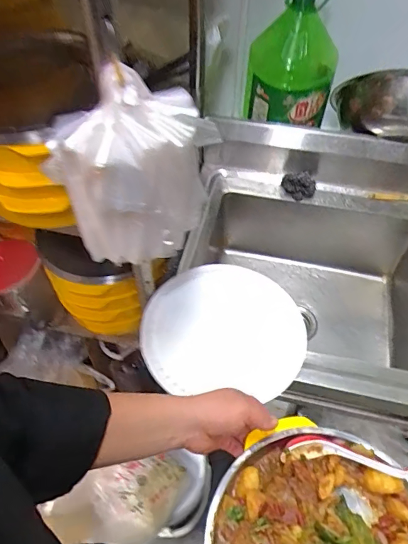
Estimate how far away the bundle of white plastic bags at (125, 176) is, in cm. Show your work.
Opposite edges: (119, 63), (118, 264)
Actual size ≈ 25.9 cm
Size in the image = √((119 − 118)² + (264 − 63)²) = 201 px
Focal length ≈ 420 px
Depth = focal length × actual size ÷ size in the image = 420 × 25.9 ÷ 201 = 54.1 cm
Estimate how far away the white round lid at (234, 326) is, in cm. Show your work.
Opposite edges: (139, 335), (307, 336)
Actual size ≈ 34.0 cm
Size in the image = √((307 − 139)² + (336 − 335)²) = 168 px
Depth = focal length × actual size ÷ size in the image = 420 × 34.0 ÷ 168 = 85.0 cm
